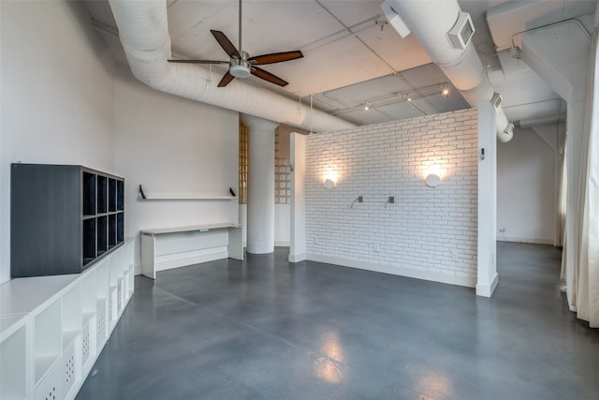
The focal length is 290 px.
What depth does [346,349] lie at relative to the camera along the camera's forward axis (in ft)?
8.63

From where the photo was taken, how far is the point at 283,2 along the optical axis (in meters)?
3.47

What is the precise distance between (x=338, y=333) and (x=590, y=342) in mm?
2408

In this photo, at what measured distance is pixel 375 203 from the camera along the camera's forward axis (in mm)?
5508

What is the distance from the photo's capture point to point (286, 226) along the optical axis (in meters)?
8.66

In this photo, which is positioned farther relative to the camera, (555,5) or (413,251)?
(413,251)

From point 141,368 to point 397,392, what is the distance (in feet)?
6.58

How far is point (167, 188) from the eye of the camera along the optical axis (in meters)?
5.65

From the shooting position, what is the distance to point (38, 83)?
2.42 m

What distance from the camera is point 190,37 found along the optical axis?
425cm

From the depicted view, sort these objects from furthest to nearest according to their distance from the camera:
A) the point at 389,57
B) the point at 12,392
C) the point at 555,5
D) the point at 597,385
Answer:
the point at 389,57 → the point at 555,5 → the point at 597,385 → the point at 12,392

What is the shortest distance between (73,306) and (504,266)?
7.01 meters

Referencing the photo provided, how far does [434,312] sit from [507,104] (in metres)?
6.18

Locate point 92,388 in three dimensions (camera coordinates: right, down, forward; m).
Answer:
(-1.50, 1.37, 2.08)

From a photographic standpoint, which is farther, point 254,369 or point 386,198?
point 386,198

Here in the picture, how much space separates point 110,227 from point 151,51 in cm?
212

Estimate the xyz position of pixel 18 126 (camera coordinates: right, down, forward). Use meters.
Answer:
(-2.08, -0.54, 2.12)

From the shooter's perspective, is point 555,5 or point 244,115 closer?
point 555,5

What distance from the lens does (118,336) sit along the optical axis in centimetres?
285

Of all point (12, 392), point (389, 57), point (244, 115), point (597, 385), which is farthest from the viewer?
point (244, 115)

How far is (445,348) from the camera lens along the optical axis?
8.68ft

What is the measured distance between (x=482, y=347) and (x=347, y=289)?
1956mm

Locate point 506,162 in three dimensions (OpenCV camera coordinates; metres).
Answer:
(6.79, -1.23, 9.41)
